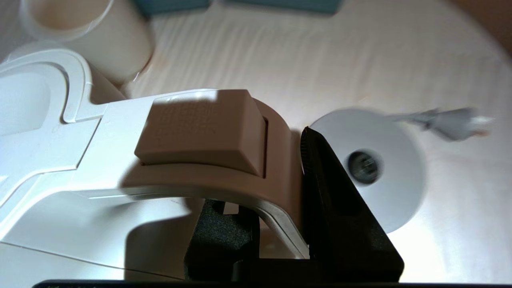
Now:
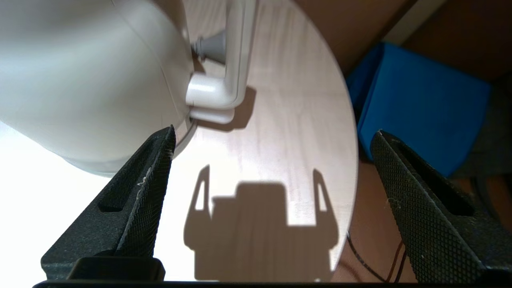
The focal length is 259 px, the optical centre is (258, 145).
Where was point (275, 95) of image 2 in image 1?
[482, 180]
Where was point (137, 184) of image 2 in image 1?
on the gripper
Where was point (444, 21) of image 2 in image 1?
out of view
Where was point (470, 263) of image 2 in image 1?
on the gripper
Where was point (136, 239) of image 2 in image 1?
on the gripper
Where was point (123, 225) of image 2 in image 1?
on the gripper
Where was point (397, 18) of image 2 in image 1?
out of view
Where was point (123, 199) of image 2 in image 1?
on the gripper
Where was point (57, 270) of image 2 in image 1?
on the gripper
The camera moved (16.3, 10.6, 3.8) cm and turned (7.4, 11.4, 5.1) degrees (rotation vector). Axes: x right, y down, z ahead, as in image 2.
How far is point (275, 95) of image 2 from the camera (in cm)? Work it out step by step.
Same point in image 1: (482, 180)
Lens distortion: small
Without the rotation = (482, 180) rotated by (-7.4, -11.4, -5.1) degrees = (411, 192)
Disparity in x = 411 - 275 = 136 px
Pixels from centre = 411 - 258 = 153 px
Depth = (focal length × move right - pixels from centre × move ahead) / disparity = (259 × 16.3 - 153 × 3.8) / 136 = (4221.7 - 581.4) / 136 = 3640.3 / 136 = 26.8 cm
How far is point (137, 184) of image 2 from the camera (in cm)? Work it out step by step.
Same point in image 1: it moves with the camera, so can't triangulate
Estimated depth ≈ 8.3 cm
